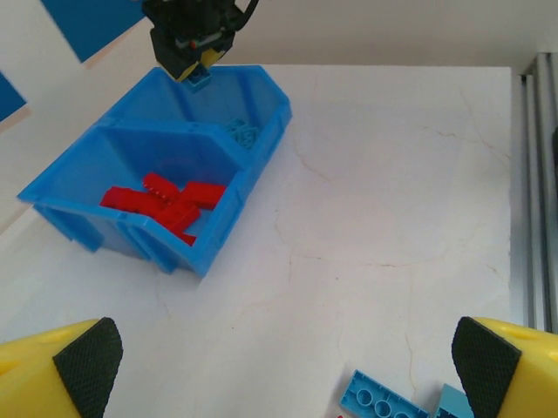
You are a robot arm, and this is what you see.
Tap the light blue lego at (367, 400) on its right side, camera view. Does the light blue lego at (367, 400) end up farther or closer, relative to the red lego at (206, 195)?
Closer
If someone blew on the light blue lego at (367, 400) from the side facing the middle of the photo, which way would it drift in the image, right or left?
Right
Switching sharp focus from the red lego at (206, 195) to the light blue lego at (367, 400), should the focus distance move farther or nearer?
Nearer
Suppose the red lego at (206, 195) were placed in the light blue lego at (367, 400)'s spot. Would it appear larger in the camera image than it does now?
Yes
